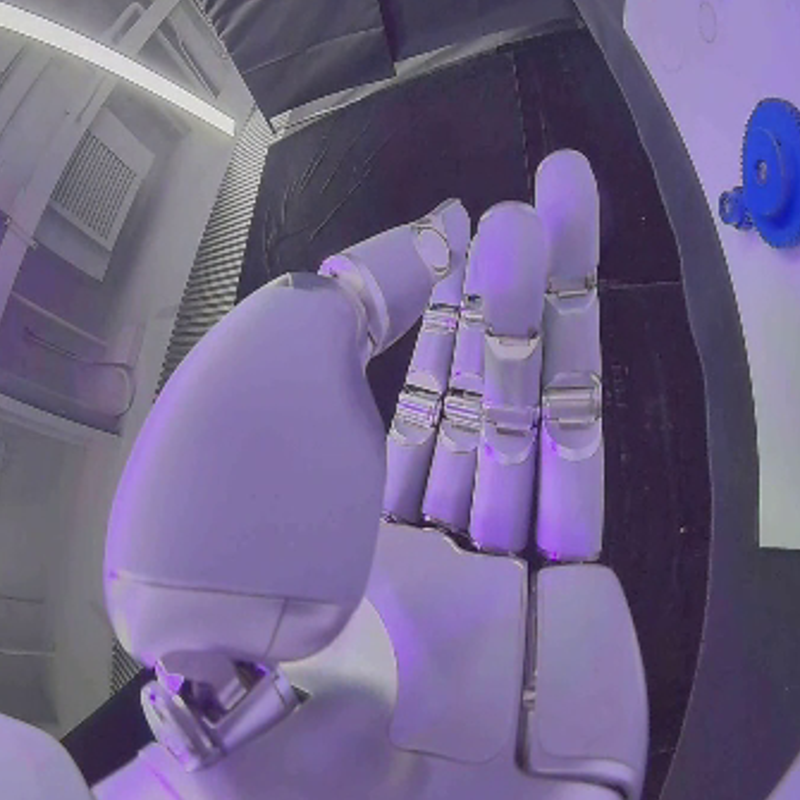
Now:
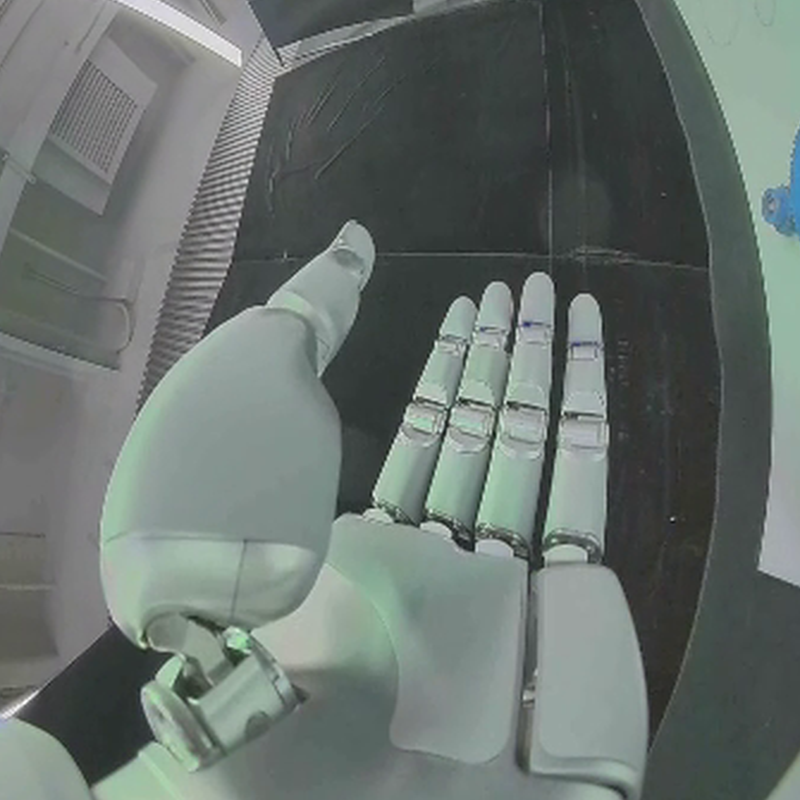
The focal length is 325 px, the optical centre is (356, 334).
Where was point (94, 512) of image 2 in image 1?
[95, 577]
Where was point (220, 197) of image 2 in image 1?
[219, 262]
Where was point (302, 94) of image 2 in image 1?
[294, 160]
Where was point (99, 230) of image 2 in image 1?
[99, 296]
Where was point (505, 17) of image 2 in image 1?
[481, 72]
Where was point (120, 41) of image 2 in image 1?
[119, 113]
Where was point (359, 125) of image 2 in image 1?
[350, 187]
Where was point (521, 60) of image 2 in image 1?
[499, 111]
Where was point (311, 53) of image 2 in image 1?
[301, 122]
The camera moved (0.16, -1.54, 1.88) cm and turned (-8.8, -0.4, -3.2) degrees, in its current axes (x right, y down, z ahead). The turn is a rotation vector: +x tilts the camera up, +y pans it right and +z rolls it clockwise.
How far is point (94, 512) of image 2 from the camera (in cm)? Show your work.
In image 1: (95, 577)
Lens distortion: too large to triangulate
Estimated depth ≈ 109.6 cm
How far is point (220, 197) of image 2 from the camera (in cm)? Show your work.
In image 1: (219, 262)
Lens distortion: too large to triangulate
Estimated depth ≈ 122.9 cm
